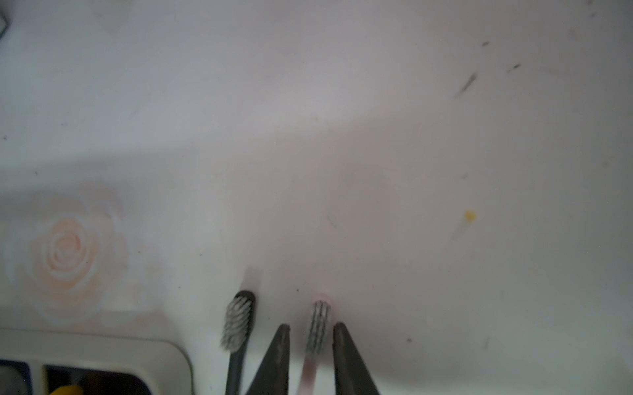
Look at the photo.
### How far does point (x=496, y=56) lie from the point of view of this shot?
Maybe 0.093 m.

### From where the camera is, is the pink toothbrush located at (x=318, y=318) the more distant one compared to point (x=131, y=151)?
no

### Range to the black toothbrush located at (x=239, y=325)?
Approximately 0.107 m.

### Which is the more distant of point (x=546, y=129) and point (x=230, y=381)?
Point (x=230, y=381), it's more distant.

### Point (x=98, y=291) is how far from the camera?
0.128 m or so.

